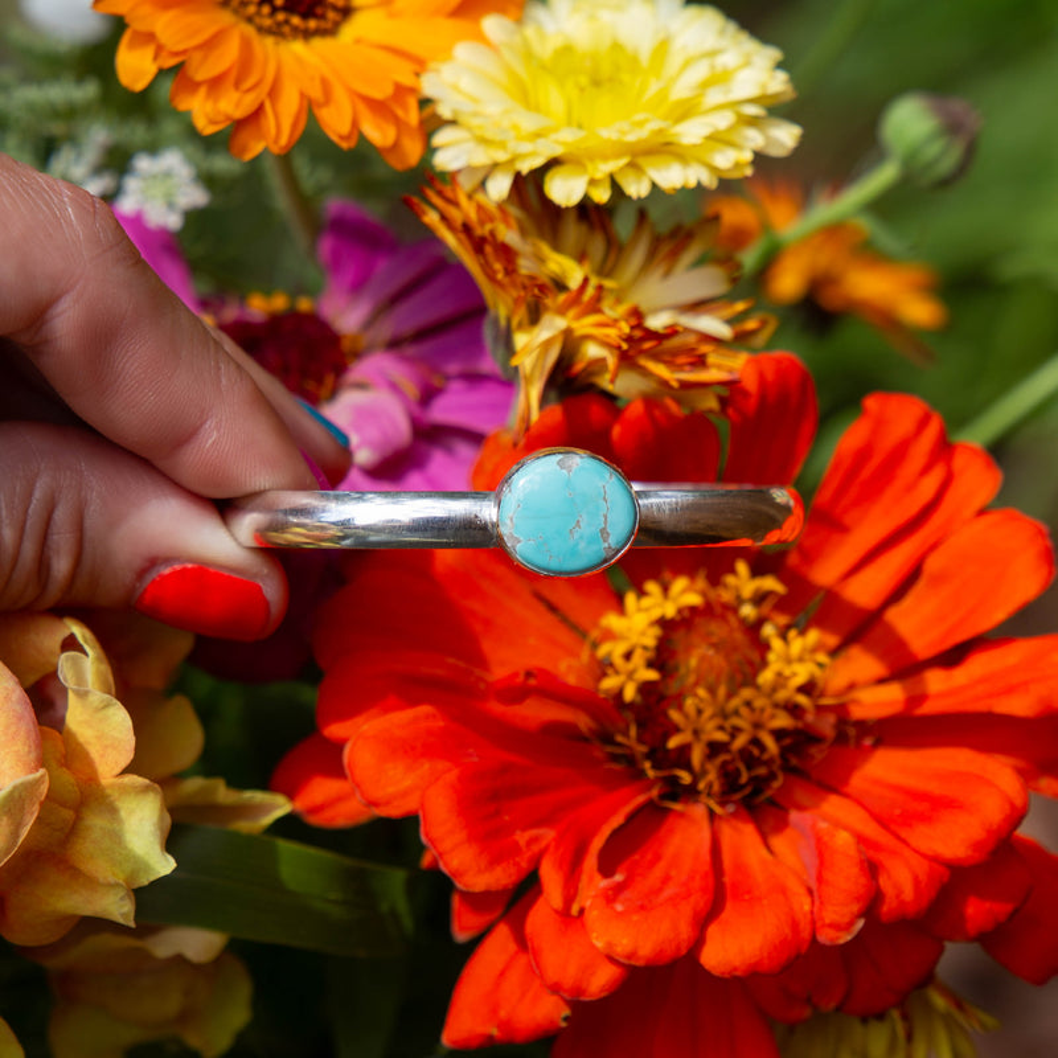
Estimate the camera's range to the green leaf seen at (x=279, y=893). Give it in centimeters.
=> I'd say 20.0 cm.
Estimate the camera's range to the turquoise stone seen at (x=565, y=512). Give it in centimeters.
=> I'd say 18.4 cm.
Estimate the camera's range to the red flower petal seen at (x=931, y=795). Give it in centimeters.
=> I'd say 19.8 cm.
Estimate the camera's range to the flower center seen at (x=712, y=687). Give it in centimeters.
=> I'd say 22.6 cm.
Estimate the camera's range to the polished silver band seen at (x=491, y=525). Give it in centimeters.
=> I'd say 18.5 cm.
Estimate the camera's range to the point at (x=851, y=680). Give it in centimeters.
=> I'd say 22.7 cm.
